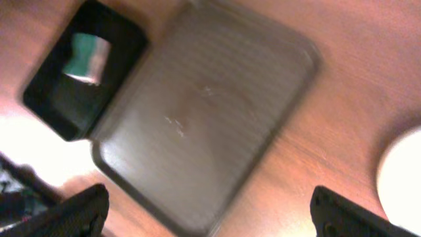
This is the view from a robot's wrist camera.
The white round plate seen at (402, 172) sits 37.5cm from the gripper's fingertips.
